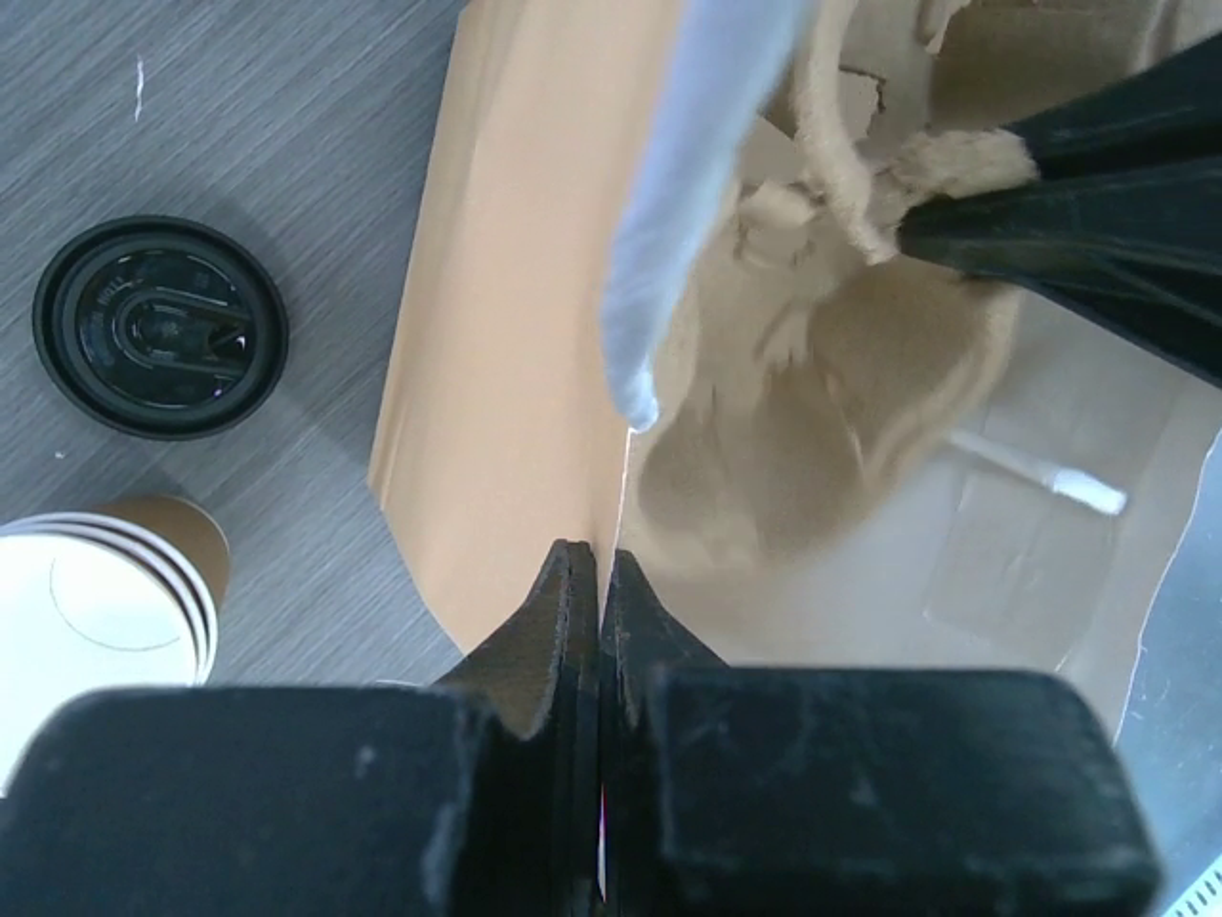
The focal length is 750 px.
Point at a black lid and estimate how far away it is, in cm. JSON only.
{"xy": [159, 316], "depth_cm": 28.5}
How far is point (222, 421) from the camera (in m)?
0.310
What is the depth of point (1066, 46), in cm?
15.0
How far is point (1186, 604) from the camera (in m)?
0.498
